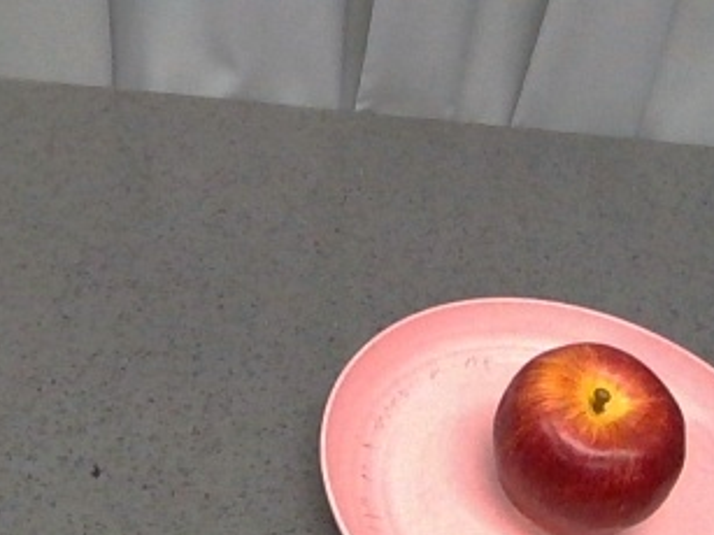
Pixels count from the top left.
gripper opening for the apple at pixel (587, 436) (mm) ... 84
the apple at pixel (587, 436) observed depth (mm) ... 383
